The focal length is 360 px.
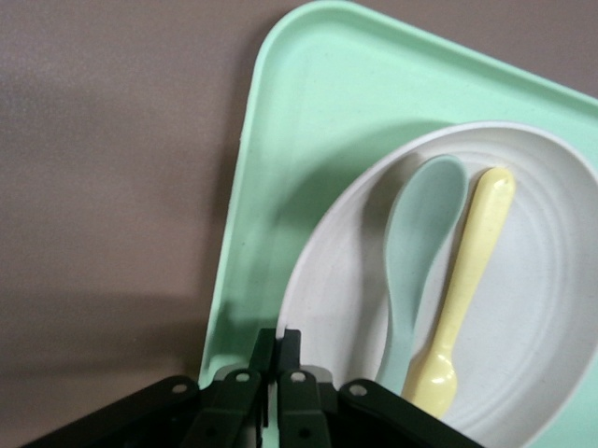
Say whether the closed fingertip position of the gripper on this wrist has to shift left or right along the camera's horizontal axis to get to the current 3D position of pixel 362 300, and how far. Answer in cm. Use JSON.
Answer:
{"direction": "right", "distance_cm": 4.0}

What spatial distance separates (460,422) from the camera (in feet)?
0.712

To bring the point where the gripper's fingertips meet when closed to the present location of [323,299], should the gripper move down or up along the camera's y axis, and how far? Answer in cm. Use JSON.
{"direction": "up", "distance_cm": 2.9}

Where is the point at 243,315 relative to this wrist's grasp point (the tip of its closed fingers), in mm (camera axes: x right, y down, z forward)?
(-17, -22, 2)

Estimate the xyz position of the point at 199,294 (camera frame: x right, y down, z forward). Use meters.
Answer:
(-0.046, 0.030, 0.163)

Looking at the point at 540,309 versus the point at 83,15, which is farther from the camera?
the point at 540,309

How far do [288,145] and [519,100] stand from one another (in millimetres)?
126

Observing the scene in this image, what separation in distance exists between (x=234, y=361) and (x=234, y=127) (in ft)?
0.350

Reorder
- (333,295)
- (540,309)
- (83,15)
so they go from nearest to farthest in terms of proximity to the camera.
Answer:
(83,15) → (333,295) → (540,309)

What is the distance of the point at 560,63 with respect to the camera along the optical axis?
0.629 ft

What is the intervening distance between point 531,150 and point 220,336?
16.7cm

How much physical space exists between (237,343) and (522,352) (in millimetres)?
174

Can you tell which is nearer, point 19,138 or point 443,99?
point 19,138

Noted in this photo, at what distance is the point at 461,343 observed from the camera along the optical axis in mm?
208

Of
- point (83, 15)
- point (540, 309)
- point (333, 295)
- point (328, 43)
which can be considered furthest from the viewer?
point (540, 309)

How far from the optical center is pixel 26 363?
14.8 cm

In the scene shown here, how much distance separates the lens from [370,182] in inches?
6.07

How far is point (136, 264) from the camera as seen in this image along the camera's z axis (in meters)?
0.152

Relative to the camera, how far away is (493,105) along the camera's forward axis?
18.1 cm

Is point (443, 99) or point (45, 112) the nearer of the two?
point (45, 112)

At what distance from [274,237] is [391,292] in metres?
0.060

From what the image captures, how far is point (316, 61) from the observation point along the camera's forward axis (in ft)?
0.494

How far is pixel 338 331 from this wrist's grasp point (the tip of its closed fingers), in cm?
3.3

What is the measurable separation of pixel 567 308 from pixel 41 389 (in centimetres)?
27.7

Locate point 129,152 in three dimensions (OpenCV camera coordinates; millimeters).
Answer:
(-68, -30, 142)

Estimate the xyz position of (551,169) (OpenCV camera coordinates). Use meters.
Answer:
(0.123, -0.029, 0.177)

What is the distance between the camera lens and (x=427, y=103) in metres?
0.170
